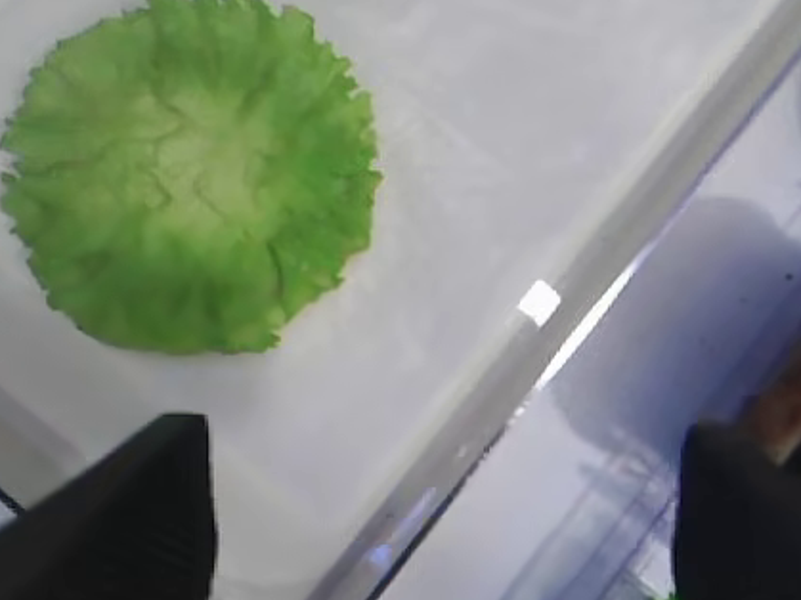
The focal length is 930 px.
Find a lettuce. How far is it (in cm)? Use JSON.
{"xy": [192, 180], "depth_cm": 29.1}
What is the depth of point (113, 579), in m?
0.090
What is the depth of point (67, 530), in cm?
8.6
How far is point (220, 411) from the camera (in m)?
0.300
